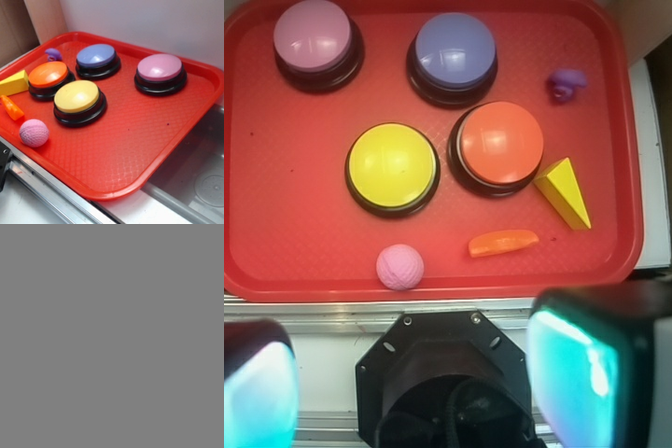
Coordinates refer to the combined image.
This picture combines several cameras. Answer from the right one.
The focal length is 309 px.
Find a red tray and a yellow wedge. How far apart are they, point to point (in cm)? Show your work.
Red tray: at (280, 253), depth: about 28.5 cm
Yellow wedge: at (564, 191), depth: about 26.3 cm
Gap across the image: about 26.2 cm
Depth gap = 28.5 - 26.3 = 2.2 cm
Straight-line distance = sqrt(gap across the image^2 + depth gap^2) = sqrt(26.2^2 + 2.2^2) = 26.3 cm
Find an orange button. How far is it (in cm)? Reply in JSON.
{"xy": [500, 146], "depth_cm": 25.8}
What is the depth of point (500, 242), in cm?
26.8
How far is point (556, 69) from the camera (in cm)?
28.2
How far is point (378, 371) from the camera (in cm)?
26.2
